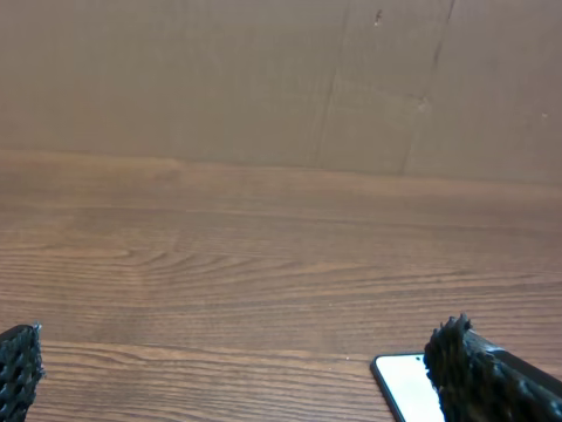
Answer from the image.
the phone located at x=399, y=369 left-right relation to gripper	Right
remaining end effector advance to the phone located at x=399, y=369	0.134 m
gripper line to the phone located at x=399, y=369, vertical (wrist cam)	Down 0.161 m
